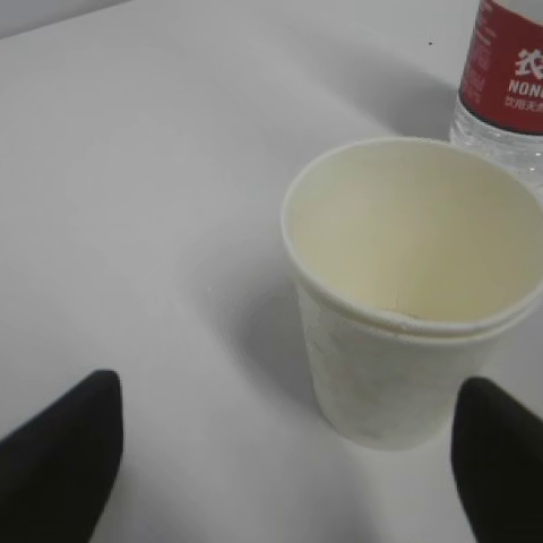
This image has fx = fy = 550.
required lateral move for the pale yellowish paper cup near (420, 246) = right
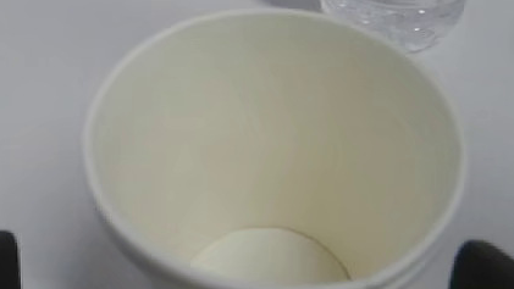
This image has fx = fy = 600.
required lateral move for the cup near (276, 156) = right
